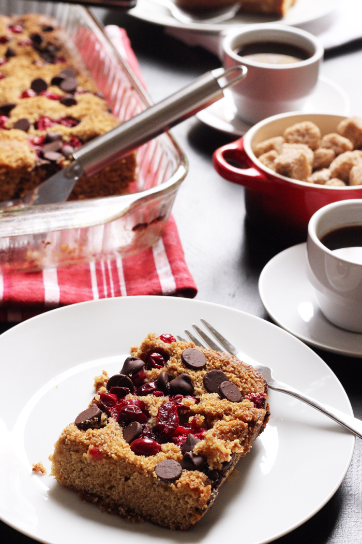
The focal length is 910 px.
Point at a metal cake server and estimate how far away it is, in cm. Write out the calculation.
Pixel: (134, 132)
Edge pixels: (0, 219), (245, 67)
Apparent size = sqrt((245 - 0)^2 + (219 - 67)^2) = 288 px
Physical size ≈ 18.7 cm
Distance from the camera = focal length * physical size / apparent size = 910 * 18.7 / 288 = 59.1 cm
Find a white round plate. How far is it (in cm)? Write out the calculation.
Pixel: (314, 102)
Edge pixels: (199, 120), (347, 96)
Apparent size = sqrt((347 - 199)^2 + (120 - 96)^2) = 150 px
Physical size ≈ 11.7 cm
Distance from the camera = focal length * physical size / apparent size = 910 * 11.7 / 150 = 71.0 cm
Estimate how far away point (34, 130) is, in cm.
65.9
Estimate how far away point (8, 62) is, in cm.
73.4
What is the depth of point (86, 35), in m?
0.762
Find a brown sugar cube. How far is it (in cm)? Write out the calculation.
Pixel: (294, 162)
Edge pixels: (280, 154), (311, 173)
Apparent size = sqrt((311 - 280)^2 + (173 - 154)^2) = 36 px
Physical size ≈ 2.2 cm
Distance from the camera = focal length * physical size / apparent size = 910 * 2.2 / 36 = 55.6 cm
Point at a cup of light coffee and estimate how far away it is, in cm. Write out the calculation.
Pixel: (272, 68)
Edge pixels: (253, 123), (286, 27)
Apparent size = sqrt((286 - 253)^2 + (123 - 27)^2) = 102 px
Physical size ≈ 7.5 cm
Distance from the camera = focal length * physical size / apparent size = 910 * 7.5 / 102 = 66.9 cm
